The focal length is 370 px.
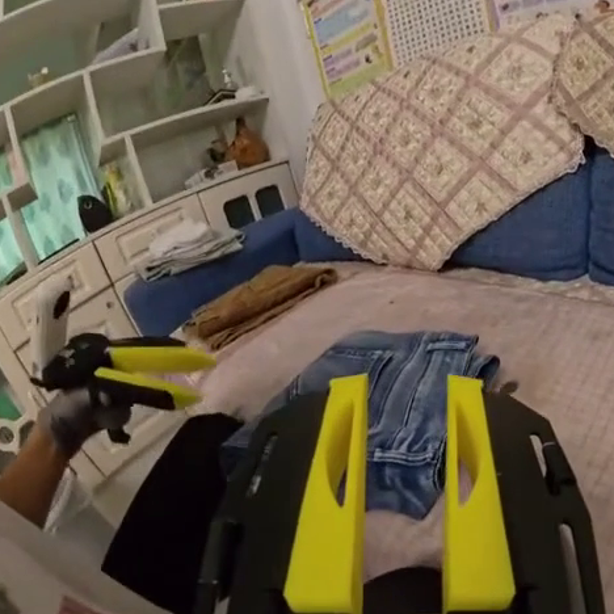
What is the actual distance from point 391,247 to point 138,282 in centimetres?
101.7

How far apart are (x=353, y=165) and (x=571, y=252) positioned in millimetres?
830

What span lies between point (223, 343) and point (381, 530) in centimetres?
84.9

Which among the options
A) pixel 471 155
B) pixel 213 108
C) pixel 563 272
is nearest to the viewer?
pixel 563 272

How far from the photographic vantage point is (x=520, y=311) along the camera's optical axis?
2.296ft

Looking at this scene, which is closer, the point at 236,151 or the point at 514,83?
the point at 514,83

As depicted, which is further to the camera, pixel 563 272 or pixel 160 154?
pixel 160 154

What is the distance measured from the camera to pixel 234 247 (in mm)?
1603

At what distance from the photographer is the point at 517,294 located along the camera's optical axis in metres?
0.767

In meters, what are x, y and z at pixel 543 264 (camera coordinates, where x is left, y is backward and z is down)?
(-0.580, -0.801, -0.132)

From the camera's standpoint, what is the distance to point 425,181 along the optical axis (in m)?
1.034

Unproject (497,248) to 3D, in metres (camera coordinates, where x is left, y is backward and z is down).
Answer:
(-0.486, -0.880, -0.171)

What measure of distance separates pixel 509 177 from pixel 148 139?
1.943m

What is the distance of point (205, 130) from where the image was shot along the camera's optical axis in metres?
2.405

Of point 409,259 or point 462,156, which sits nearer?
point 462,156

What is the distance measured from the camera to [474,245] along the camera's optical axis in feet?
3.068

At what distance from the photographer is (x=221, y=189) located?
201.6 centimetres

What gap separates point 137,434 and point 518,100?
7.175 ft

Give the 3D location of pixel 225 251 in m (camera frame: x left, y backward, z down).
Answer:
(0.346, -1.577, -0.234)

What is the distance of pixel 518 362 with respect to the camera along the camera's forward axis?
553mm

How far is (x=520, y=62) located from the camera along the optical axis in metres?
0.771

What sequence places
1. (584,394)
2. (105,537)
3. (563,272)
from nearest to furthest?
1. (584,394)
2. (563,272)
3. (105,537)

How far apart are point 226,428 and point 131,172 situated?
1666 mm
